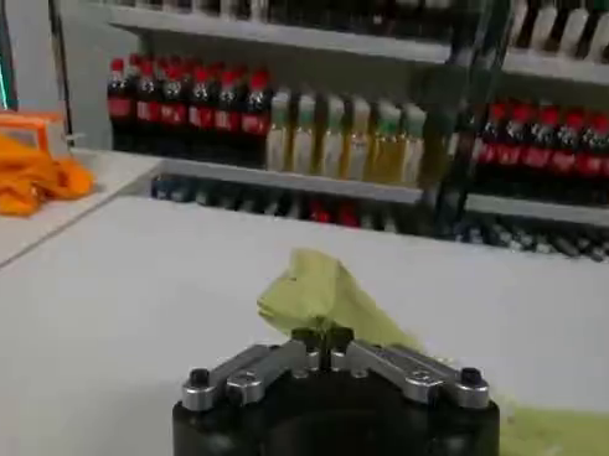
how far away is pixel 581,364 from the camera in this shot 0.395 m
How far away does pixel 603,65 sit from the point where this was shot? 1.035 m
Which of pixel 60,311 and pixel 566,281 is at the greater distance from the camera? pixel 566,281
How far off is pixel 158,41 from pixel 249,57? 0.301 m
